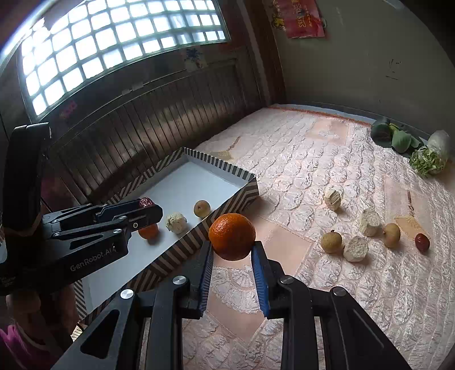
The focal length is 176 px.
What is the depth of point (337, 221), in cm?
19.3
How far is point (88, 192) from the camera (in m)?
0.324
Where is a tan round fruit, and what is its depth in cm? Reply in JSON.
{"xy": [202, 208], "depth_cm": 24.0}
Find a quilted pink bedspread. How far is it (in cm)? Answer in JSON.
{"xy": [327, 159], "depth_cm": 28.3}
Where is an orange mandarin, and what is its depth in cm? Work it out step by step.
Location: (231, 236)
Endpoints: (216, 219), (249, 254)
Span in the image = √((249 - 216)² + (254 - 219)²) = 48 px
Actual span ≈ 3.2 cm
Distance from the camera = focal length · actual span / span in the image = 176 · 3.2 / 48 = 11.7 cm
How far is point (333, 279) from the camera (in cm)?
14.6
